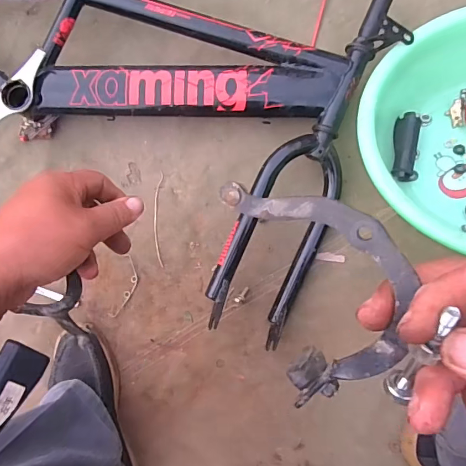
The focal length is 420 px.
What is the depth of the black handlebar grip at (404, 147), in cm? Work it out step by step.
Opposite edges: (408, 112), (402, 182)
Physical size ≈ 10.5 cm
Size in the image = √((408 − 402)² + (182 − 112)²) = 70 px
Distance from the camera = focal length × physical size / size in the image = 420 × 10.5 / 70 = 63.0 cm
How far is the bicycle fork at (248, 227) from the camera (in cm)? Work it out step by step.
Opposite edges: (298, 136), (214, 329)
Physical size ≈ 30.7 cm
Size in the image = √((298 − 214)² + (329 − 136)²) = 210 px
Distance from the camera = focal length × physical size / size in the image = 420 × 30.7 / 210 = 61.4 cm
